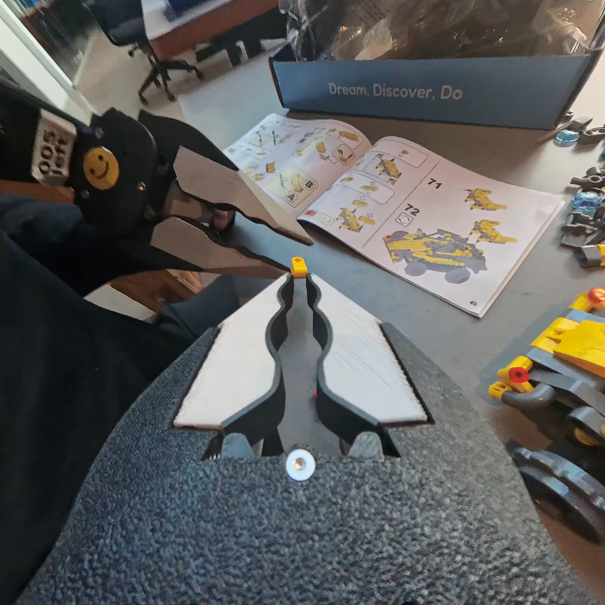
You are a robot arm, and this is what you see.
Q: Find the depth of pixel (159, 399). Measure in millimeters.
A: Approximately 69 millimeters.
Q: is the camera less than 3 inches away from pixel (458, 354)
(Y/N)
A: N.
